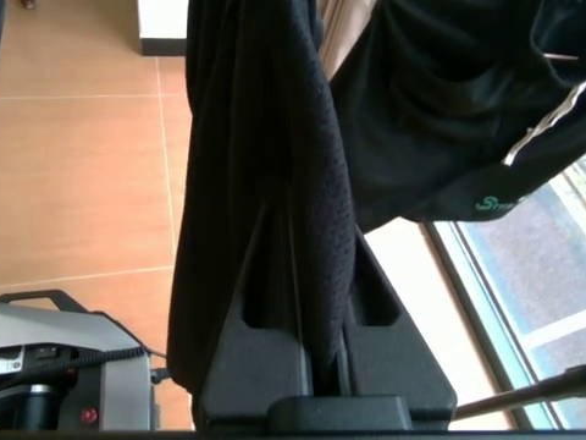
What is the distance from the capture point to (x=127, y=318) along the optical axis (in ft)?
3.85

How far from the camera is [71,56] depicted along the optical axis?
5.657 ft

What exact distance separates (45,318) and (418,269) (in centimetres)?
121.6

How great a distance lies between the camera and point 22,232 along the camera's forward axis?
1.24 m

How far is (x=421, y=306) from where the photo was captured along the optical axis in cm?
142.0

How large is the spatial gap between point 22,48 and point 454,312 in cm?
213.2

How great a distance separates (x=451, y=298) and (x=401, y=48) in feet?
3.75

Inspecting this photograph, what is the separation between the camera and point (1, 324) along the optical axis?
0.86 m

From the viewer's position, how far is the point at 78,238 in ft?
4.17

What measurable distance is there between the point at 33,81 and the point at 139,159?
63.0 centimetres

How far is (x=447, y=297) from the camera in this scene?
57.32 inches

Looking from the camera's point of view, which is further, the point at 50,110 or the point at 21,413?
the point at 50,110

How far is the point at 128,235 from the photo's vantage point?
131.7 centimetres

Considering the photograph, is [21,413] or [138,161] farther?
[138,161]

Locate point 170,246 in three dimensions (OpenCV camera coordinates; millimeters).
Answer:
(-424, 91, 1324)

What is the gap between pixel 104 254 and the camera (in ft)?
4.13

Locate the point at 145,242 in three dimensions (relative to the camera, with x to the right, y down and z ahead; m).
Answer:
(-0.507, 0.078, 1.317)

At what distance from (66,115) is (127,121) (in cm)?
24.0

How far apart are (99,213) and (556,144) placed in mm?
1304

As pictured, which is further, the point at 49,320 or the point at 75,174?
the point at 75,174

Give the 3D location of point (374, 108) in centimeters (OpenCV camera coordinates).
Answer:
(12.4, -17.3, 61.7)
